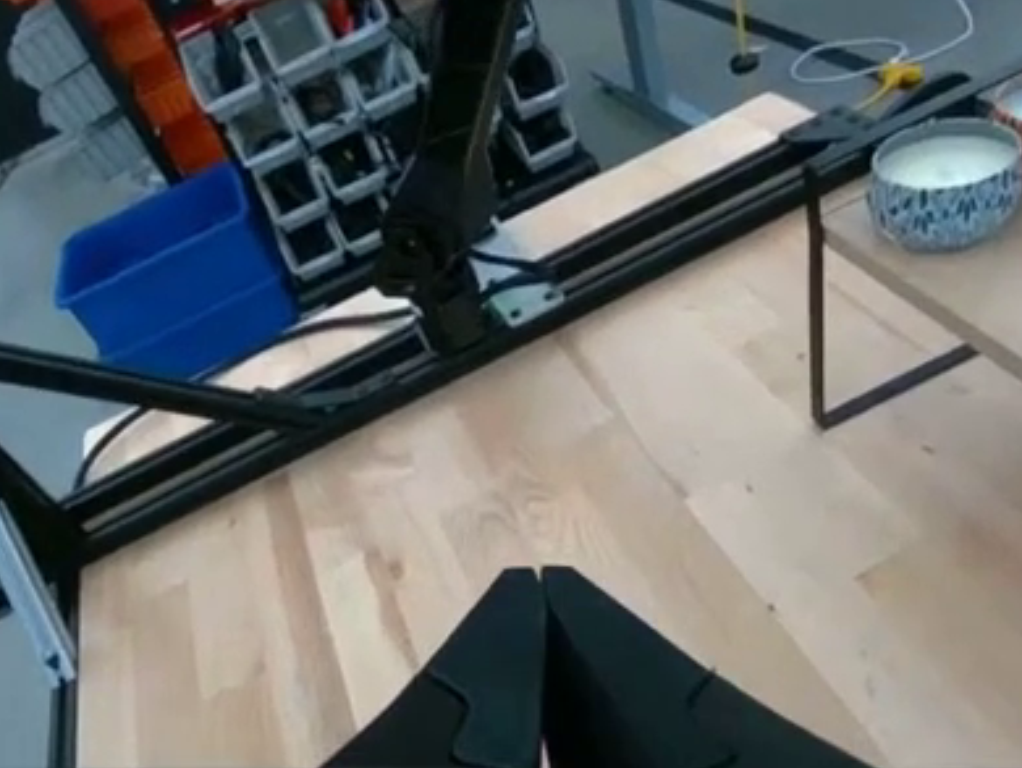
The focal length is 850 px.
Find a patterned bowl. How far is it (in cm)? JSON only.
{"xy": [947, 192], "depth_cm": 36.0}
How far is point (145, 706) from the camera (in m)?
0.55
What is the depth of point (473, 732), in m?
0.06
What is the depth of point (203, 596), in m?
0.60
